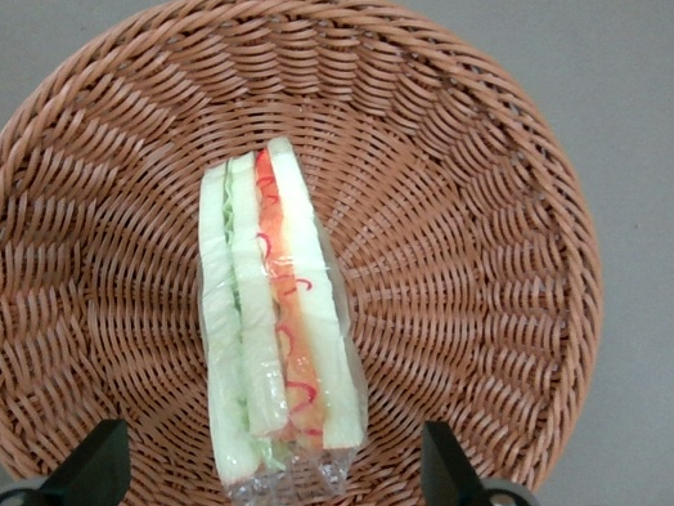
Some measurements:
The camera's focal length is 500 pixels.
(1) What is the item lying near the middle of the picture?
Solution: a wrapped sandwich
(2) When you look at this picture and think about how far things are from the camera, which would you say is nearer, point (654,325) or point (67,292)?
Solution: Point (67,292)
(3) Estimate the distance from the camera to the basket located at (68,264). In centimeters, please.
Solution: 25.2 cm
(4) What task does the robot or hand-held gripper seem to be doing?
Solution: picking up or placing food
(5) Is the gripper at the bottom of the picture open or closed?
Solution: The gripper is open.
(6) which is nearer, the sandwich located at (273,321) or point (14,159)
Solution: The sandwich located at (273,321)
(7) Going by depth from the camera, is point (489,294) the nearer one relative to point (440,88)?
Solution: No
